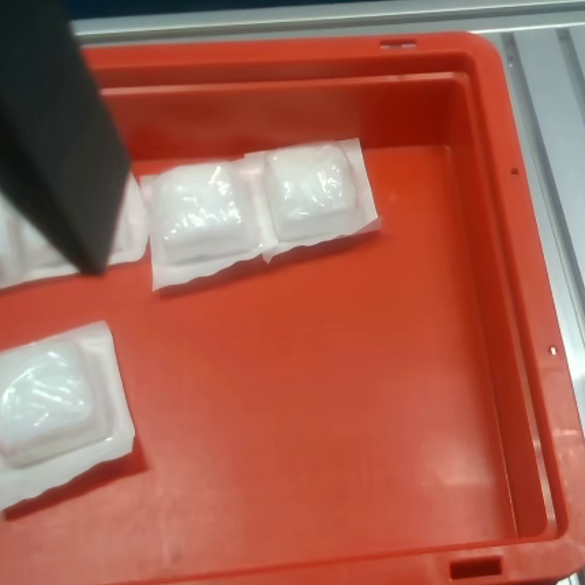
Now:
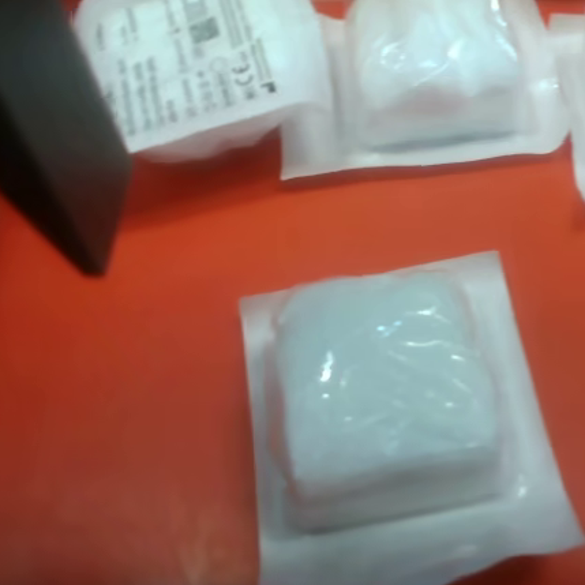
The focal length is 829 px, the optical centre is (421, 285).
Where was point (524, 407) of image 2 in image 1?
[117, 396]
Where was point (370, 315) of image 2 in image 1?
[28, 367]
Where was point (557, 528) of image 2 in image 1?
[125, 448]
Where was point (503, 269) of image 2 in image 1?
[110, 328]
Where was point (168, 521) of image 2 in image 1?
out of view
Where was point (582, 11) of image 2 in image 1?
[162, 169]
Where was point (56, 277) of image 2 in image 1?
out of view
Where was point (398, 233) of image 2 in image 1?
[57, 314]
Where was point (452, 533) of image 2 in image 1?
[78, 458]
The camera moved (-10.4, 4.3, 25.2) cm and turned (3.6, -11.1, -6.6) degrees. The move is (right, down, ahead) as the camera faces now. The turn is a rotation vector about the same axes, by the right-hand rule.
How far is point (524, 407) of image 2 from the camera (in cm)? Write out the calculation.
Same point in image 1: (117, 396)
Lens distortion: small
Corrected for the turn = (117, 396) rotated by (-3.6, 11.1, 6.6) degrees = (274, 417)
Parallax in x = 274 − 524 = -250 px
Pixels from centre = 274 − 421 = -147 px
Depth = (focal length × move right − pixels from centre × move ahead) ÷ parallax = (829 × (-10.4) − (-147) × 25.2) ÷ (-250) = (-8621.6 − (-3704.4)) ÷ (-250) = -4917.2 ÷ (-250) = 19.7 cm
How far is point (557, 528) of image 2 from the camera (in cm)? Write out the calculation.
Same point in image 1: (125, 448)
Lens distortion: small
Corrected for the turn = (125, 448) rotated by (-3.6, 11.1, 6.6) degrees = (275, 468)
Parallax in x = 275 − 557 = -282 px
Pixels from centre = 275 − 421 = -146 px
Depth = (focal length × move right − pixels from centre × move ahead) ÷ parallax = (829 × (-10.4) − (-146) × 25.2) ÷ (-282) = (-8621.6 − (-3679.2)) ÷ (-282) = -4942.4 ÷ (-282) = 17.5 cm
